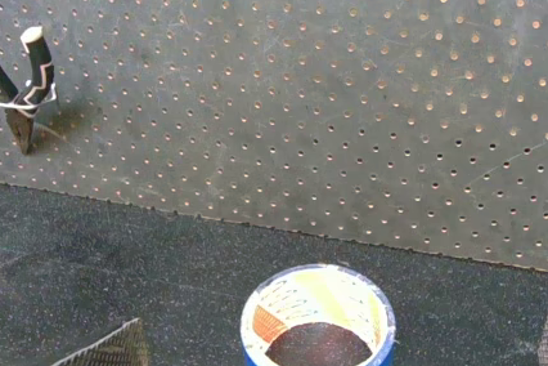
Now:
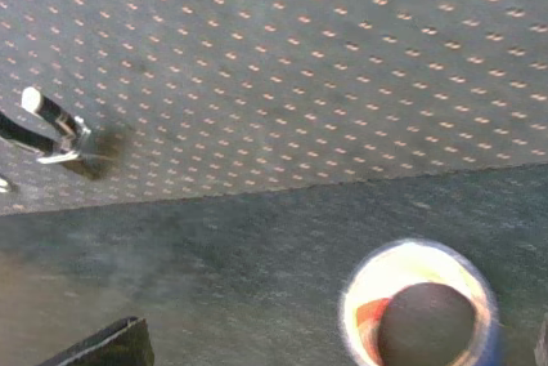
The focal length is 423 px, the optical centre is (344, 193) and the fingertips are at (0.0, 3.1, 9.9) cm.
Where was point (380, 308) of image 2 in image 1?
[275, 332]
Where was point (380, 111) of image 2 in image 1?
[335, 164]
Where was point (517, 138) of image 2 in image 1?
[442, 225]
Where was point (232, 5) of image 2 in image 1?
[248, 30]
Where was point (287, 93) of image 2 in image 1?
[260, 121]
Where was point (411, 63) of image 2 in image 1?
[374, 127]
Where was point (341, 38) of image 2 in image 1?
[325, 87]
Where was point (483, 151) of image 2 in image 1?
[409, 230]
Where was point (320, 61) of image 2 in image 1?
[301, 101]
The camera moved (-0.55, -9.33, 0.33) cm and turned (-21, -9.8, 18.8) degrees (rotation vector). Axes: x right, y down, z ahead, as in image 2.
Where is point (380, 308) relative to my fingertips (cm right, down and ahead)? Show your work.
Same point in image 1: (275, 332)
Lens distortion: small
Without the rotation = (275, 332) rotated by (21, 9.8, -18.8) degrees = (370, 176)
Parallax in y = 176 − 308 = -132 px
Pixels from centre = 176 − 193 = -17 px
Depth = (focal length × move down − pixels from centre × move ahead) ÷ parallax = (423 × (-9.33) − (-17) × 0.33) ÷ (-132) = (-3946.59 − (-5.61)) ÷ (-132) = -3940.98 ÷ (-132) = 29.9 cm
Right of the camera = (x − centre x) × depth ÷ focal length = (380 − 344) × 29.9 ÷ 423 = 2.5 cm
Down from the camera = (y − centre y) × depth ÷ focal length = (308 − 193) × 29.9 ÷ 423 = 8.1 cm
From the fingertips = (right, down, depth) − fingertips = (2.5, 8.1, 29.9) − (0.0, 3.1, 9.9) = (2.5, 5.0, 20.0) cm
Is that point where the fingertips would close? no
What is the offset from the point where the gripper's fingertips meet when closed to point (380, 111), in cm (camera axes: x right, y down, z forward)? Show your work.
Same point in image 1: (335, 164)
Lens distortion: small
Without the rotation = (335, 164) rotated by (21, 9.8, -18.8) degrees = (373, -9)
Parallax in y = -9 − 111 = -120 px
Pixels from centre = -9 − 193 = -202 px
Depth = (focal length × move down − pixels from centre × move ahead) ÷ parallax = (423 × (-9.33) − (-202) × 0.33) ÷ (-120) = (-3946.59 − (-66.66)) ÷ (-120) = -3879.93 ÷ (-120) = 32.3 cm
Right of the camera = (x − centre x) × depth ÷ focal length = (380 − 344) × 32.3 ÷ 423 = 2.7 cm
Down from the camera = (y − centre y) × depth ÷ focal length = (111 − 193) × 32.3 ÷ 423 = -6.3 cm
From the fingertips = (right, down, depth) − fingertips = (2.7, -6.3, 32.3) − (0.0, 3.1, 9.9) = (2.7, -9.4, 22.4) cm
Is that point where the fingertips would close? no
